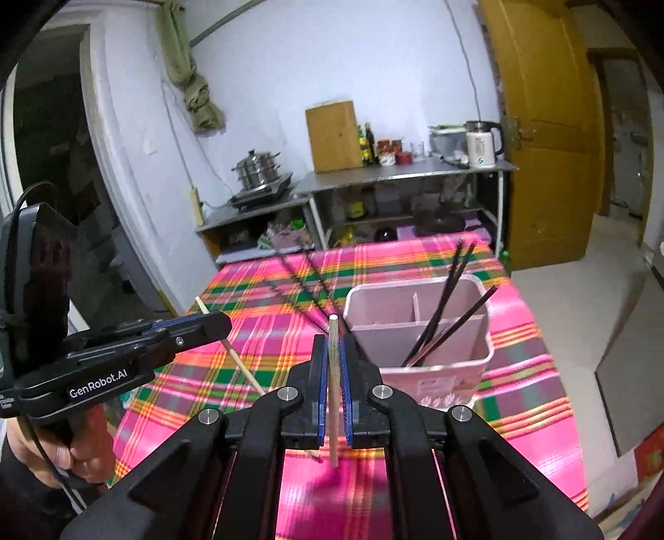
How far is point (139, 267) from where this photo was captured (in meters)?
1.57

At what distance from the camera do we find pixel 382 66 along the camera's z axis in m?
1.13

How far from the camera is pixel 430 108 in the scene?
123.7 cm

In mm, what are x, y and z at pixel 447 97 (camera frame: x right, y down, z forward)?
(731, -1132, 1167)

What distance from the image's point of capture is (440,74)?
1088 mm

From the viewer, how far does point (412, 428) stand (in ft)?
0.20

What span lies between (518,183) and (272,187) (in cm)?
138.9

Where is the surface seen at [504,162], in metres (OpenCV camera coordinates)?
(0.921, -0.618, 1.017)

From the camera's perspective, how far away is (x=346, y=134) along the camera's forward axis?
1375 millimetres

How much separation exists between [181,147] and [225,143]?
38.1cm

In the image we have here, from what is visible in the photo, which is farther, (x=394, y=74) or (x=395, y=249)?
(x=394, y=74)

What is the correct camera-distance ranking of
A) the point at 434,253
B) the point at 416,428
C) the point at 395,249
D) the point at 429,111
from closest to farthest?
the point at 416,428, the point at 434,253, the point at 395,249, the point at 429,111

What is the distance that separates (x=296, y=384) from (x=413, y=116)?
1680 millimetres

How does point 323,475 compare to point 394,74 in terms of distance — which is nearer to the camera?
point 323,475

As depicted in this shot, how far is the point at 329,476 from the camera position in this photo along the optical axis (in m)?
0.23

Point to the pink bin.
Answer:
[419, 328]

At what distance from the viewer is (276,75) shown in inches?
48.65

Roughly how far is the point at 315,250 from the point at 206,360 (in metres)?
1.05
